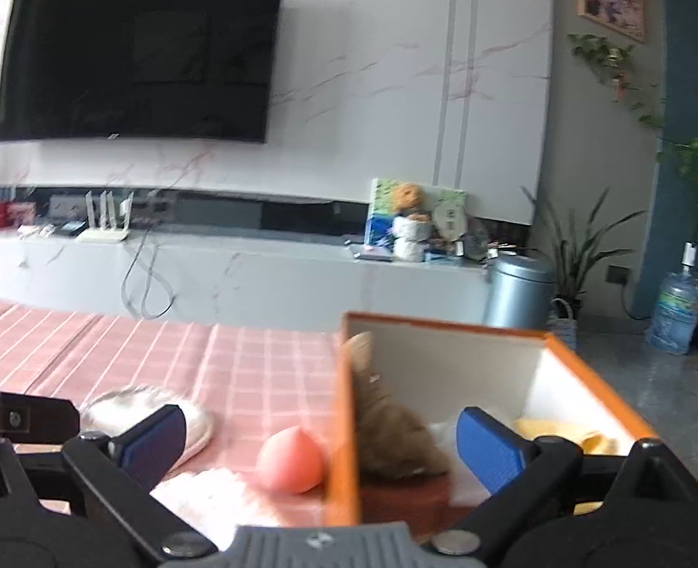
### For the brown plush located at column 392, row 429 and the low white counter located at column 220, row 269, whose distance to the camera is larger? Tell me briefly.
The low white counter is further away.

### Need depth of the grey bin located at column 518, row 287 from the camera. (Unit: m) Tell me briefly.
Close to 1.54 m.

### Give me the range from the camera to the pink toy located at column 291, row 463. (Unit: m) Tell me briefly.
It's 0.33 m away.

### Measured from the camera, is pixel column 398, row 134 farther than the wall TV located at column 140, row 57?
yes

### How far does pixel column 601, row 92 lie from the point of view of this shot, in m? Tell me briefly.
That's 1.87 m.

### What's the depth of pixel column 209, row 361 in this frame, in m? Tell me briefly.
Close to 0.54 m.

